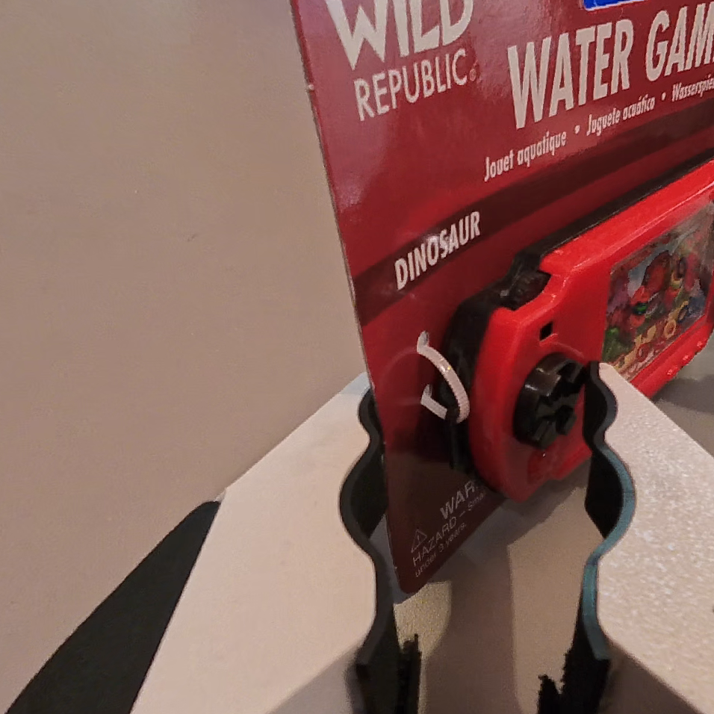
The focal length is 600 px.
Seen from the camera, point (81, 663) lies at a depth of 7.3 cm.
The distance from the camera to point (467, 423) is 13.3 cm.
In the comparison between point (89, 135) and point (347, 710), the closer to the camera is point (347, 710).
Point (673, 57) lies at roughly 15.1 cm from the camera.
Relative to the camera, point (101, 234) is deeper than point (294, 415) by 3.0 cm.
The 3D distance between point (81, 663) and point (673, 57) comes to 17.6 cm.
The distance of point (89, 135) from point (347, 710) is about 23.4 cm.
